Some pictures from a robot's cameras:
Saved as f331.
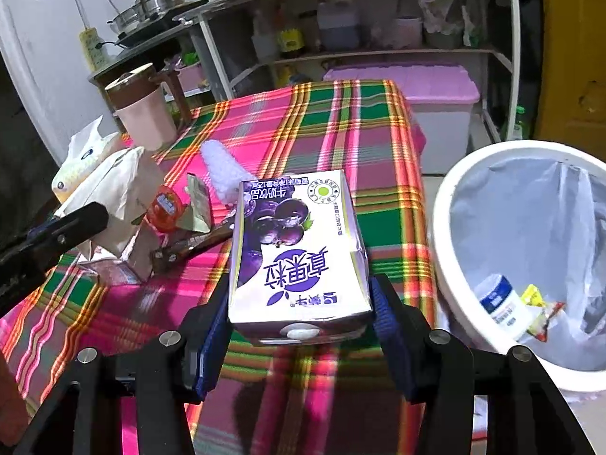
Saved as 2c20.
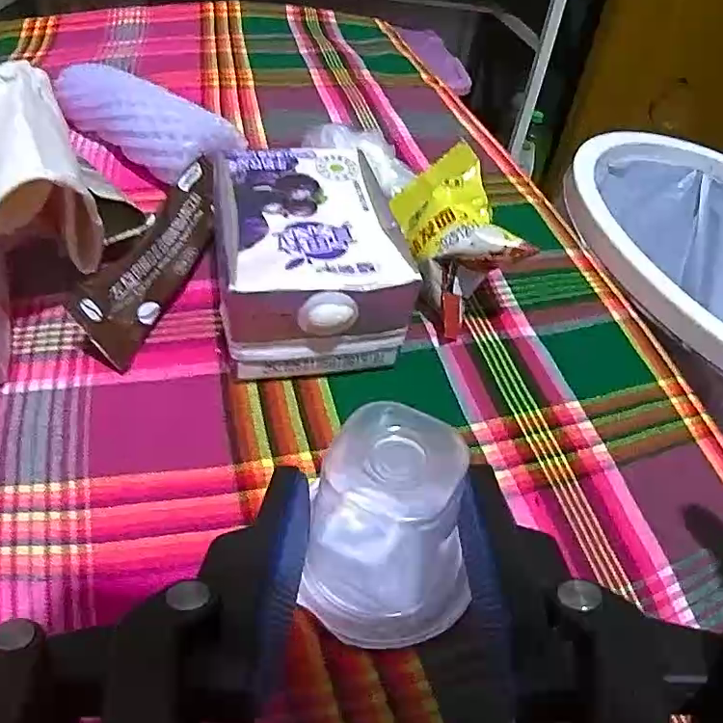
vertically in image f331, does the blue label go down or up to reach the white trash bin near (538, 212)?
up
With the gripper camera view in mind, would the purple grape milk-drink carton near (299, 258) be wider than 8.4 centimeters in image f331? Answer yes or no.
no
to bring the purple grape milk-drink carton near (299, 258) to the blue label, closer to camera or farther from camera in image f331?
farther
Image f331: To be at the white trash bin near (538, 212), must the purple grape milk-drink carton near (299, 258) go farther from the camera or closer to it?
farther
